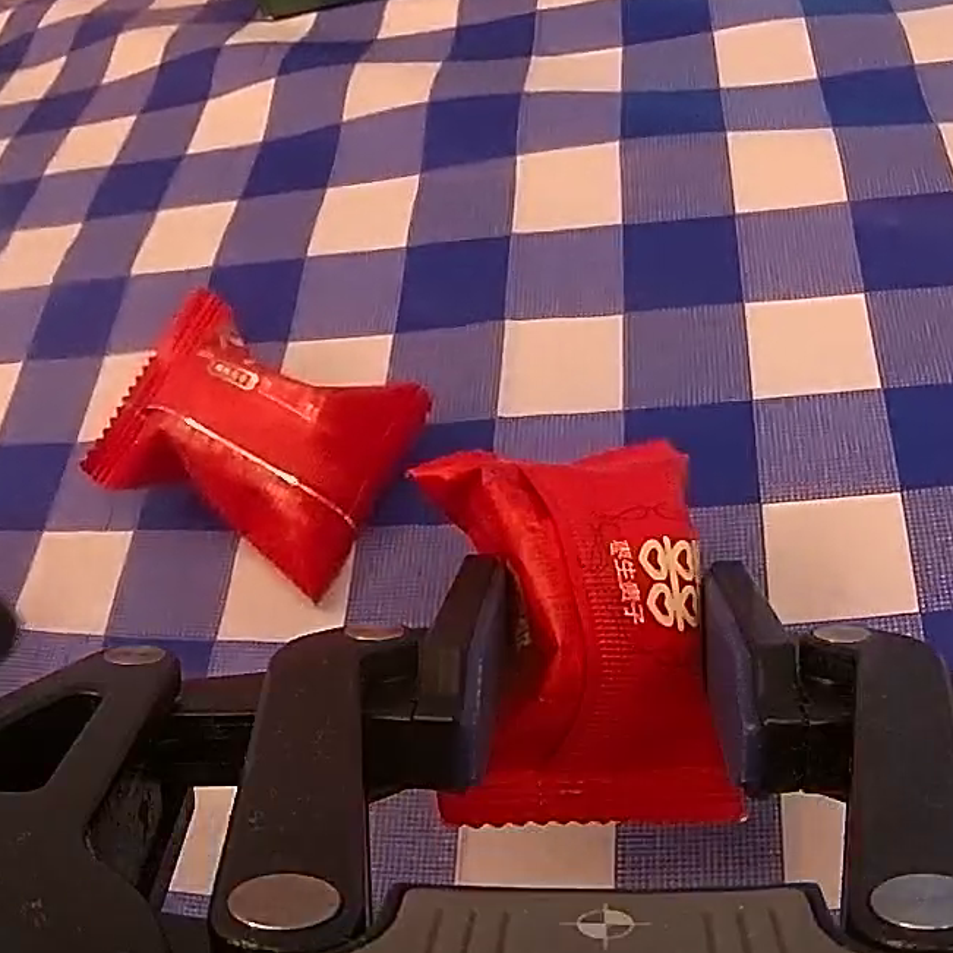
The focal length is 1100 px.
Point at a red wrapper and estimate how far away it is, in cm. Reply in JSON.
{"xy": [602, 734], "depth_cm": 12.8}
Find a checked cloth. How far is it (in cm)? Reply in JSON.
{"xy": [789, 186], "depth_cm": 27.2}
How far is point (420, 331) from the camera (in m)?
0.259
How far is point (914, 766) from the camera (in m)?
0.073
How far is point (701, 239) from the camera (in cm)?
26.5
